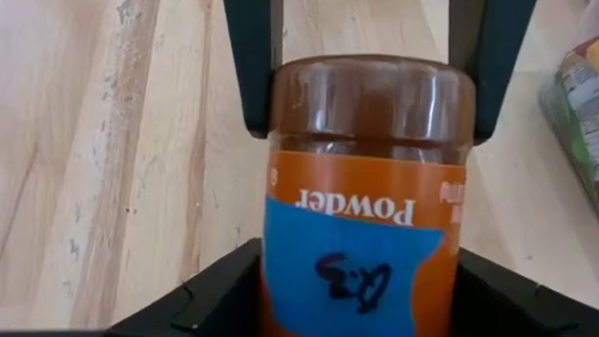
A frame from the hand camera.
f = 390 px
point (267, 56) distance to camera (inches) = 3.3
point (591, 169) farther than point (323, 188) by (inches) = 6.9
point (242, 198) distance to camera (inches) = 9.9
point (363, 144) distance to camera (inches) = 2.7
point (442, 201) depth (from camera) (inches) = 2.7
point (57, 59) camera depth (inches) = 12.6
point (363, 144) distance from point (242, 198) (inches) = 7.6
